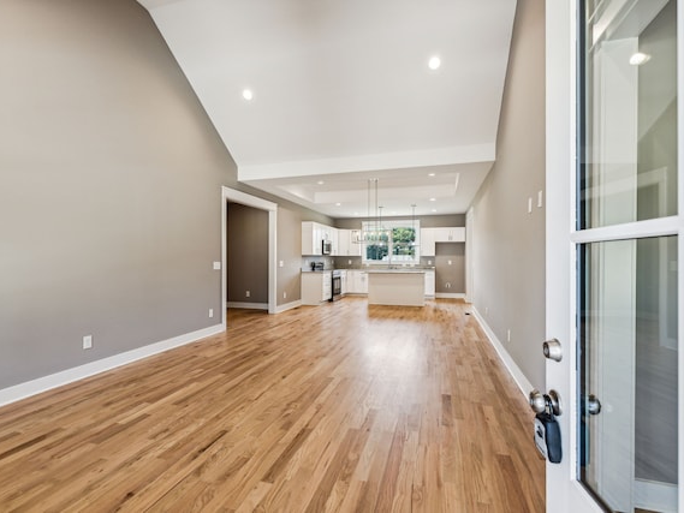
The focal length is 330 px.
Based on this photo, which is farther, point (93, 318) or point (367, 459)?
point (93, 318)

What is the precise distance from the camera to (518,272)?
10.4 ft

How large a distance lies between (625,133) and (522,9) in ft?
10.3

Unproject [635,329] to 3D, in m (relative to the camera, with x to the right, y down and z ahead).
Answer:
(0.62, 0.15, 0.71)

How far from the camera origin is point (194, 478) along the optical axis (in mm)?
1769

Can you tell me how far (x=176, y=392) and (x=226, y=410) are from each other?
2.17 feet

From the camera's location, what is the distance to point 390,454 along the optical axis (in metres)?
1.98

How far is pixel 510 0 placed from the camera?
10.3 feet

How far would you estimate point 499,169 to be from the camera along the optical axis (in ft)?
13.5

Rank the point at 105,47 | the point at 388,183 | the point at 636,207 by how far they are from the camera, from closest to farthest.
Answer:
the point at 636,207
the point at 105,47
the point at 388,183

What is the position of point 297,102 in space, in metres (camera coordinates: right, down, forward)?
(-0.59, -2.04, 4.44)

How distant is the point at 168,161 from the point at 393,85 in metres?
2.93

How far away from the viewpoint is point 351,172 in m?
5.08

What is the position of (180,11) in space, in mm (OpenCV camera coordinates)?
(-1865, -2837, 3861)

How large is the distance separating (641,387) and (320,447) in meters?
1.80

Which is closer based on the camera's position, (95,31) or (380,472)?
(380,472)

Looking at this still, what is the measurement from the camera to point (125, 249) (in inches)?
144

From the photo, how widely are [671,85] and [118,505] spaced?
7.87 feet

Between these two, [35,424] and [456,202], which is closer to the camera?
[35,424]

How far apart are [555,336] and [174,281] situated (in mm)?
4431

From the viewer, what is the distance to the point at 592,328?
2.57ft

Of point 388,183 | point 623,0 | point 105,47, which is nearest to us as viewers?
point 623,0

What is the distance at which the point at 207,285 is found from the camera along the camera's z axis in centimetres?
493
